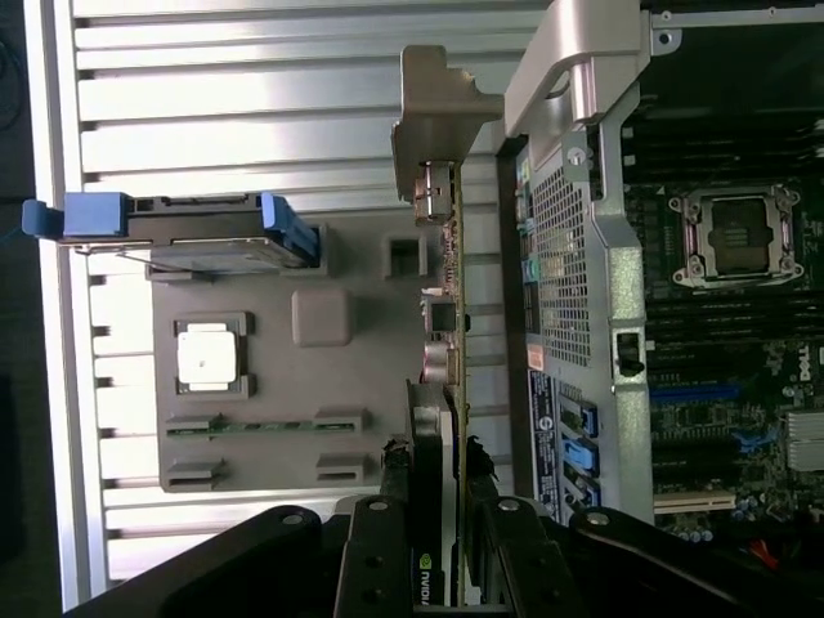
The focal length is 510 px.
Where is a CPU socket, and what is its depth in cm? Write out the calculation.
Location: (737, 225)
Opposite edges: (684, 240), (792, 234)
Size in pixels = √((792 − 684)² + (240 − 234)²) = 108 px
Actual size ≈ 8.4 cm
Depth = focal length × actual size / size in pixels = 510 × 8.4 / 108 = 39.7 cm
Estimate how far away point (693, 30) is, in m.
0.234
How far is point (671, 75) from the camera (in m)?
0.298
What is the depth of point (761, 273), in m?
0.380
